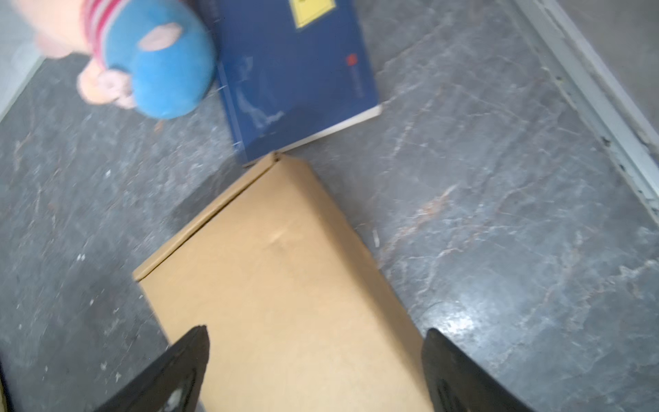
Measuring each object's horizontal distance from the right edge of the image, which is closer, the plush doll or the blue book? the blue book
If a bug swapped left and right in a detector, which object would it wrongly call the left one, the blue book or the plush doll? the blue book
